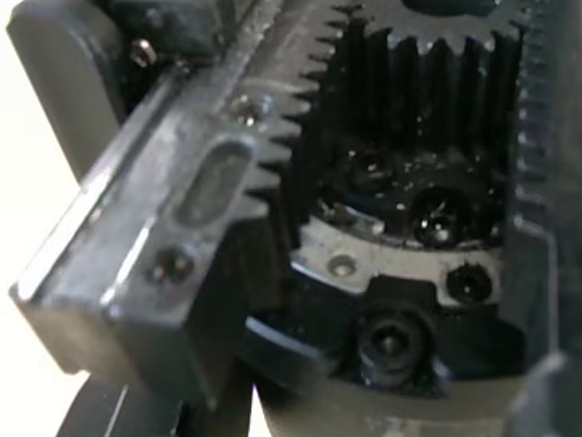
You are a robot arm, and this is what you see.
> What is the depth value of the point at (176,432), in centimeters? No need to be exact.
About 6 cm.
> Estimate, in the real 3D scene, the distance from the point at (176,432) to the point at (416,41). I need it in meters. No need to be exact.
About 0.05 m.
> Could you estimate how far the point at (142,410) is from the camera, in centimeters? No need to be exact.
About 7 cm.
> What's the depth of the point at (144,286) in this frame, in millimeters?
About 58 mm.
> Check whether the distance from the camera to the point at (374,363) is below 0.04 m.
No.
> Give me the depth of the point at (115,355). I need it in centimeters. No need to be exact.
About 6 cm.
